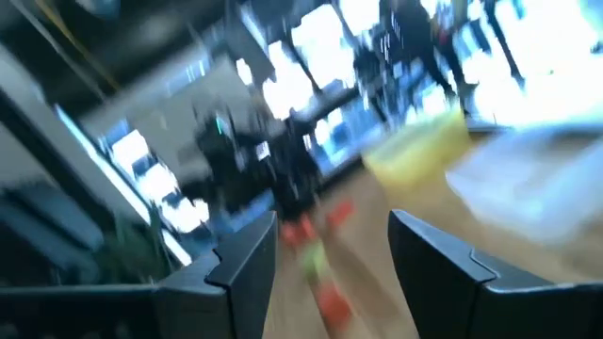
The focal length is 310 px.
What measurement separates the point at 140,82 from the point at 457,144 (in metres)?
2.642

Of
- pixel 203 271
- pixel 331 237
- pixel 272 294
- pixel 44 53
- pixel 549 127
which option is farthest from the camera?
pixel 44 53

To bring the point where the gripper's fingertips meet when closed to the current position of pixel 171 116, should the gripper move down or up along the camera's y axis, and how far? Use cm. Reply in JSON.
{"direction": "up", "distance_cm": 47.3}

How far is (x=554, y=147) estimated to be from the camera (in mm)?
412

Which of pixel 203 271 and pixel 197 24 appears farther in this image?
pixel 197 24

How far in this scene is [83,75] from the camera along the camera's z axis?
8.008 ft

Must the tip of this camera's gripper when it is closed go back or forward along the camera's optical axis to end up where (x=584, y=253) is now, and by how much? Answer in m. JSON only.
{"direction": "forward", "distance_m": 0.163}

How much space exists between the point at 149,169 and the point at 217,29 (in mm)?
1307

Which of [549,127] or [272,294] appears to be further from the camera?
[272,294]

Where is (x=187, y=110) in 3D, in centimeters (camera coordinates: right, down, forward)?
(-98.5, -50.1, 253.5)

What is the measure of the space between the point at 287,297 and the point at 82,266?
0.513 meters

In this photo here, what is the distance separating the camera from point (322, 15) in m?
2.566

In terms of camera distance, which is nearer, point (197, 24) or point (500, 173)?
point (500, 173)

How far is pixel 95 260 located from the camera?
680mm

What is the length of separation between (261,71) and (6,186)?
6.078ft

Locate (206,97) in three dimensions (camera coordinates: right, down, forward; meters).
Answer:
(-0.825, -0.609, 2.529)

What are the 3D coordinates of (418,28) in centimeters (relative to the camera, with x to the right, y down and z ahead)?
(97.7, -123.4, 263.3)

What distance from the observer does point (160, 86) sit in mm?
2536

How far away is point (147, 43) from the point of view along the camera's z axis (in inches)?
97.47

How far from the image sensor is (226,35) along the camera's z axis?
253.3cm

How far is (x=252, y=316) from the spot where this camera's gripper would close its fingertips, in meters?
0.045

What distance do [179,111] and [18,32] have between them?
1.295 m

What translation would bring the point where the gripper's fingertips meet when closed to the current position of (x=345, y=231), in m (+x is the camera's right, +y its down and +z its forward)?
(0.061, 0.092, 0.451)

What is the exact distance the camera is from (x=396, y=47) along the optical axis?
2.659 metres

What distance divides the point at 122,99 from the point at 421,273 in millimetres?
2952

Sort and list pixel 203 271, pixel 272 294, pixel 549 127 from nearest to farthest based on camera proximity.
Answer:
pixel 203 271
pixel 549 127
pixel 272 294

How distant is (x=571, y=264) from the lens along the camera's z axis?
0.891 feet
